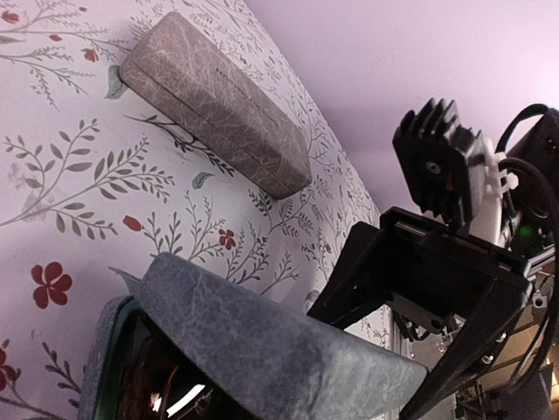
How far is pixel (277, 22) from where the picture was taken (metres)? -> 0.537 m
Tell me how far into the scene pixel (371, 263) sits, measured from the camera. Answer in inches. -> 6.7 in
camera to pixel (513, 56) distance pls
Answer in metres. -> 0.419 m
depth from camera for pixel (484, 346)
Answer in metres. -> 0.099 m
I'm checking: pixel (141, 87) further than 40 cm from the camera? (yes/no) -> no
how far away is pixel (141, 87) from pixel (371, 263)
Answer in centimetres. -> 17.1 cm
